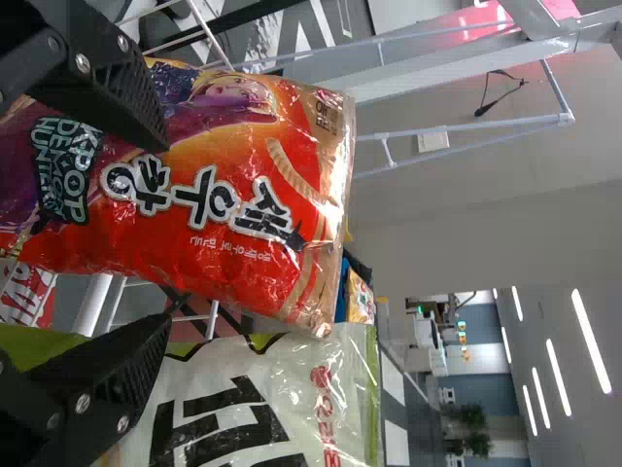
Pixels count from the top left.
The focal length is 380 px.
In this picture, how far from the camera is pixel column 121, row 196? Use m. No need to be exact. about 0.18 meters
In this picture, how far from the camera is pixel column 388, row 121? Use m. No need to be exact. about 1.67 meters
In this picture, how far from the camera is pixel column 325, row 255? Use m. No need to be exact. about 0.19 meters
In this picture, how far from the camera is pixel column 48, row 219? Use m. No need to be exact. about 0.18 meters
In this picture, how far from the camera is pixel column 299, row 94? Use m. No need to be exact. about 0.23 meters
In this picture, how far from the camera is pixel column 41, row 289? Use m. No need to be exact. about 0.23 meters
